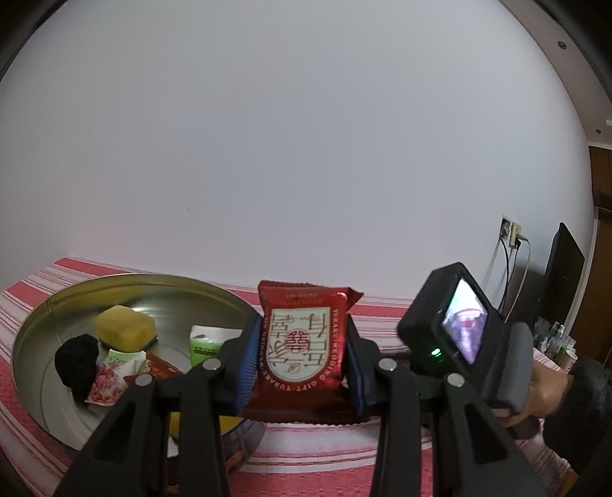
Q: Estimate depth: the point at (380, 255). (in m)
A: 0.507 meters
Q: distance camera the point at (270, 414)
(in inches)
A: 3.2 inches
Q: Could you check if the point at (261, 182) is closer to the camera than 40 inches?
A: yes
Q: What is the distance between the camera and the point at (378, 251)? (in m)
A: 0.503 meters
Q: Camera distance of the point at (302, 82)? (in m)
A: 0.363 meters
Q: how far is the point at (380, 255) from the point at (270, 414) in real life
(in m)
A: 0.472 meters
